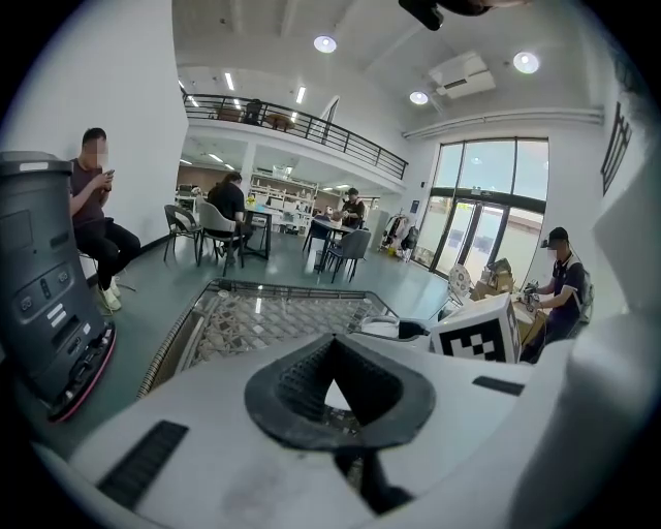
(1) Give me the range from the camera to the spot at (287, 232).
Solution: 4.43 m
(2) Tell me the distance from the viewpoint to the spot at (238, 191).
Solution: 1.41 m
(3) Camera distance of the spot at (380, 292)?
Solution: 2.14 m
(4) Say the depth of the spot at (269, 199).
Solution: 3.80 m
